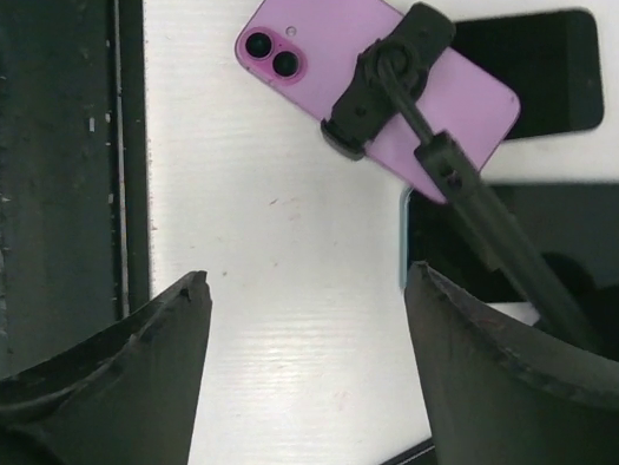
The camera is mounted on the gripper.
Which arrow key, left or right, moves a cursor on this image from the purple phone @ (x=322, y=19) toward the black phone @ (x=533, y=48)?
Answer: right
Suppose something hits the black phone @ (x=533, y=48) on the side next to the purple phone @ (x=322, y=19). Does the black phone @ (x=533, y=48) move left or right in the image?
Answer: right
